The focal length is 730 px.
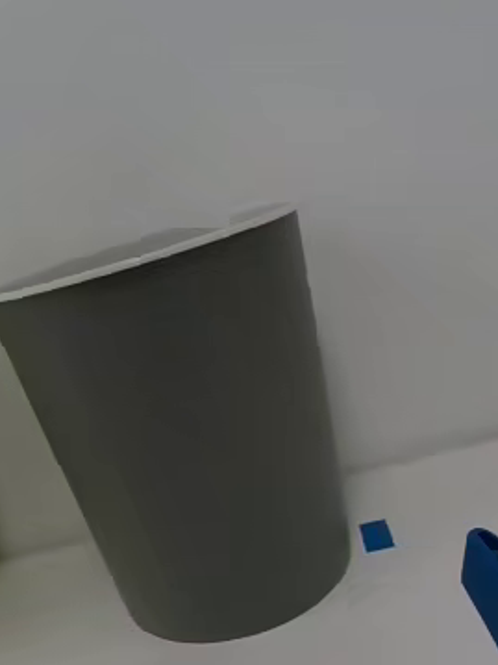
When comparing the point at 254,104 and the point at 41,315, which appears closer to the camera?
the point at 41,315

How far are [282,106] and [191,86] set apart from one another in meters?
0.066

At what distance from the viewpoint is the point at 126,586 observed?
17.36 inches

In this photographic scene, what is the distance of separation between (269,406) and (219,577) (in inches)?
4.02

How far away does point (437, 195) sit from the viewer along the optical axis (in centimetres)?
54.7

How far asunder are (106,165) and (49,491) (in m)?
0.271

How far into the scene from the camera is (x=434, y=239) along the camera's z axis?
0.556 metres

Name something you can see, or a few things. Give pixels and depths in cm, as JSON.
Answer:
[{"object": "gray bin", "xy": [178, 425], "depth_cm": 37.8}]

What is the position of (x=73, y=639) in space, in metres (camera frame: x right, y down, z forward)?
(-0.115, 0.201, 0.462)

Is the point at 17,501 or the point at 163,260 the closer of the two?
the point at 163,260

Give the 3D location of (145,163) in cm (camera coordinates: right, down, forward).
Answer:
(-7.6, -12.3, 53.1)

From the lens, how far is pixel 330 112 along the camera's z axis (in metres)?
0.528

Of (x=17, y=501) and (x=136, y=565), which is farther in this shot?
(x=17, y=501)

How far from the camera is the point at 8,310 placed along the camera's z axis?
37.4cm

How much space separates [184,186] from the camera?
1.759ft

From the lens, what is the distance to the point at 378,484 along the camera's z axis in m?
0.568

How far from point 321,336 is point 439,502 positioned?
0.493 feet

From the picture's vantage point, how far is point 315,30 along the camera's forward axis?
513mm
